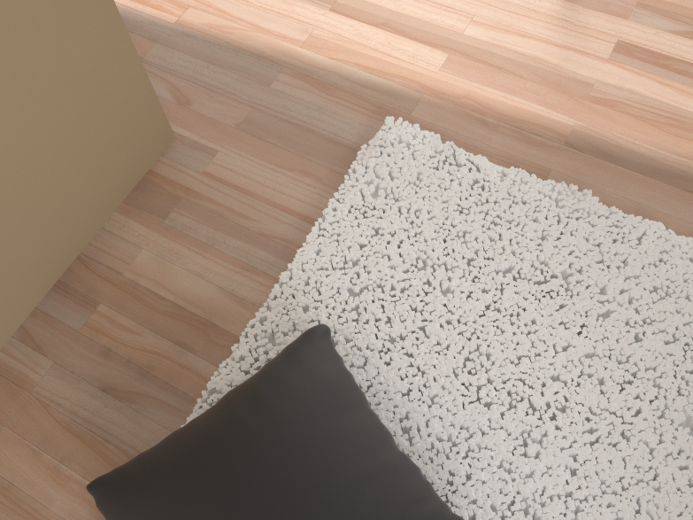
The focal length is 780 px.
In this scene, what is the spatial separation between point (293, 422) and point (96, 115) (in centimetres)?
87

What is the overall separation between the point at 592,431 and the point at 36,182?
1.34 metres

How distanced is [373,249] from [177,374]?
54 centimetres

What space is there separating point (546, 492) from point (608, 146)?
92 centimetres

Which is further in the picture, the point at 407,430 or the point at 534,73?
the point at 534,73

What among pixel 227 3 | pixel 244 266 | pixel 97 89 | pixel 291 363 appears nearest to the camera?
pixel 291 363

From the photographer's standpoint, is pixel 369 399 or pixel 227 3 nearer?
pixel 369 399

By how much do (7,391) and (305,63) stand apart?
1.18 m

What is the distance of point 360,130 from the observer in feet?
6.97

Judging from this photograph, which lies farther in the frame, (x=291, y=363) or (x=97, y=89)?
(x=97, y=89)

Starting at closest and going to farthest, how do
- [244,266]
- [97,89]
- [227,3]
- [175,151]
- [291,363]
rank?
1. [291,363]
2. [97,89]
3. [244,266]
4. [175,151]
5. [227,3]

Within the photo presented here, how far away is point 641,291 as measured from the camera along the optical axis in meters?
1.79

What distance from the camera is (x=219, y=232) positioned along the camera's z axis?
2011 mm

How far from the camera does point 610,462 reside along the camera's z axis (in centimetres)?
164

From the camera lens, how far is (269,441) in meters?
1.52

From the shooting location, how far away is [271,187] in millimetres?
2063

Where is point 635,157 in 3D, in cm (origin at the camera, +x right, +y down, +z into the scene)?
(76, -27, 201)

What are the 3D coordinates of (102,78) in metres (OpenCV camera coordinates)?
(-0.57, -0.42, 1.80)

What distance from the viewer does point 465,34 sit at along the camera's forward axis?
89.1 inches

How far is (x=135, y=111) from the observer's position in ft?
6.45

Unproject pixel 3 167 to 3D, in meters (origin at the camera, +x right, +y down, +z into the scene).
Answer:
(-0.73, -0.20, 1.66)

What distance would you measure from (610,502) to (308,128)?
1.19 meters

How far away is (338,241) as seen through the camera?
194cm
